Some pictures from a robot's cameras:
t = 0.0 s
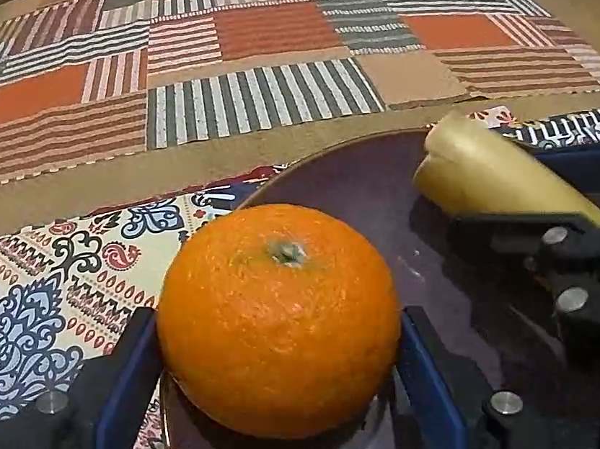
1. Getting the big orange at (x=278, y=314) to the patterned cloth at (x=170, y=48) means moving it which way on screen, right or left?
left
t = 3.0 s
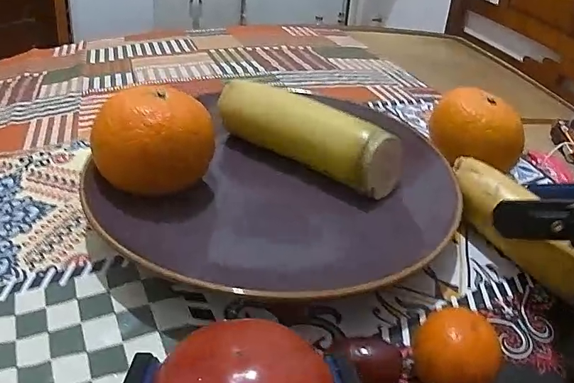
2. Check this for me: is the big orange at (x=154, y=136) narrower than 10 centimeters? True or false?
true
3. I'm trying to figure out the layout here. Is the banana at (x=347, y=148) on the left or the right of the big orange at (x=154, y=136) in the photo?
right
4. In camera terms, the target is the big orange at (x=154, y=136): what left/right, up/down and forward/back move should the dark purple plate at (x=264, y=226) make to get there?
left by 5.0 centimeters, up by 4.0 centimeters, back by 1.8 centimeters
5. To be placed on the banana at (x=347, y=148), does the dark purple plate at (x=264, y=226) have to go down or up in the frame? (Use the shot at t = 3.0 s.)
up
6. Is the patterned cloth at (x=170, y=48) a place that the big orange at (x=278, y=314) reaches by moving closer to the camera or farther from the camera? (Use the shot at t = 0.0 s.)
farther
